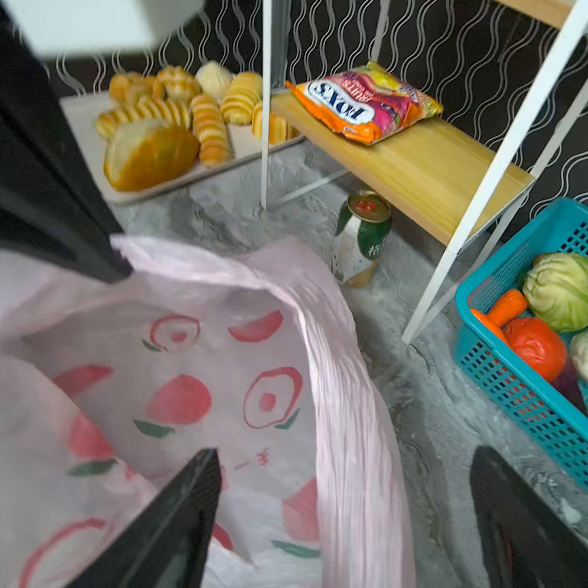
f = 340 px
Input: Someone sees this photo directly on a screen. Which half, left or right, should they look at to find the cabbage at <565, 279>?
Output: right
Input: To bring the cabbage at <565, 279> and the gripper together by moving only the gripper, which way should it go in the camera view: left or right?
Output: right
